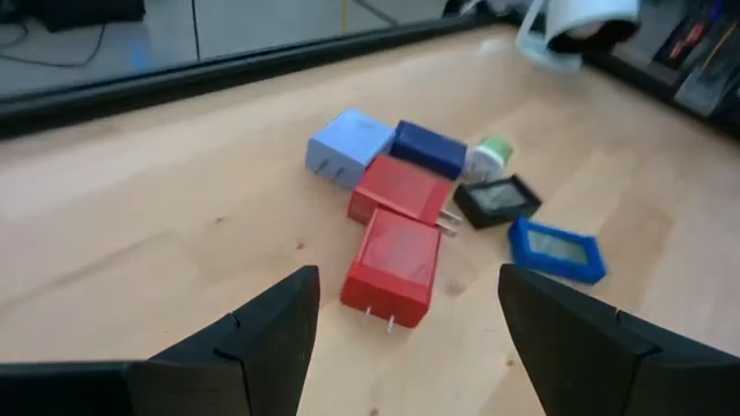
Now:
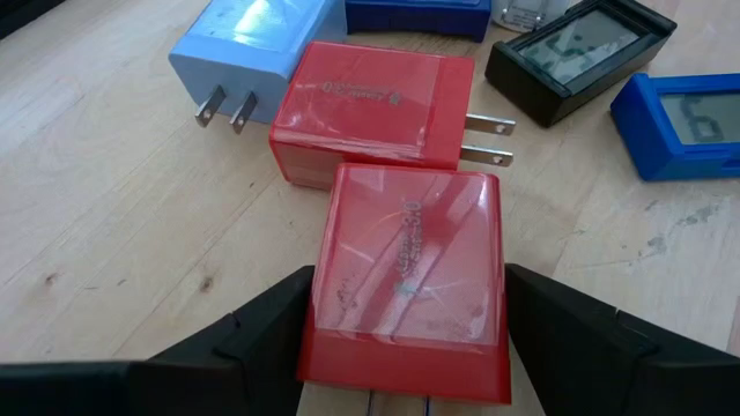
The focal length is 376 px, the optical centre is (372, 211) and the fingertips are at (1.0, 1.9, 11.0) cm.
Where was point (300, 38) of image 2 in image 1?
[372, 151]
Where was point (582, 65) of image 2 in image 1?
[498, 205]
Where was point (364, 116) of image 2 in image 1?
[397, 193]
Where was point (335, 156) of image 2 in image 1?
[380, 206]
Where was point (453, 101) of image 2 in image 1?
[436, 200]
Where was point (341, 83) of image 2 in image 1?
[390, 177]
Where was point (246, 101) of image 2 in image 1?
[339, 170]
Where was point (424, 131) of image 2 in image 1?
[422, 208]
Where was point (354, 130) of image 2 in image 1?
[391, 197]
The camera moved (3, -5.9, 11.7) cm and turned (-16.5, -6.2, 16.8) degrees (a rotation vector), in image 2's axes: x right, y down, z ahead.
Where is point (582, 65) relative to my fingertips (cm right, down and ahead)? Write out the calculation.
Match in image 1: (498, 205)
Lens distortion: small
Without the rotation = (498, 205) rotated by (16.5, 6.2, -16.8) degrees = (530, 44)
Parallax in x = 530 - 582 = -52 px
Pixels from centre = 530 - 372 = 158 px
Depth = (focal length * move right - pixels from centre * move ahead) / parallax = (376 * 3 - 158 * 11.7) / (-52) = (1128 - 1848.6) / (-52) = -720.6 / (-52) = 13.9 cm
Right of the camera: about 7.9 cm
Down from the camera: about -5.5 cm
From the fingertips = (right, down, depth) - fingertips = (7.9, -5.5, 13.9) - (1.0, 1.9, 11.0) = (6.9, -7.4, 2.9) cm
Between the fingers? no
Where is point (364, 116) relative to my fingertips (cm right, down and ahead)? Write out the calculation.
Match in image 1: (397, 193)
Lens distortion: small
Without the rotation = (397, 193) rotated by (16.5, 6.2, -16.8) degrees = (417, 67)
Parallax in x = 417 - 364 = 53 px
Pixels from centre = 417 - 372 = 45 px
Depth = (focal length * move right - pixels from centre * move ahead) / parallax = (376 * 3 - 45 * 11.7) / 53 = (1128 - 526.5) / 53 = 601.5 / 53 = 11.3 cm
Right of the camera = (x - centre x) * depth / focal length = (364 - 372) * 11.3 / 376 = -0.2 cm
Down from the camera = (y - centre y) * depth / focal length = (116 - 211) * 11.3 / 376 = -2.9 cm
From the fingertips = (right, down, depth) - fingertips = (-0.2, -2.9, 11.3) - (1.0, 1.9, 11.0) = (-1.2, -4.8, 0.3) cm
Between the fingers? no
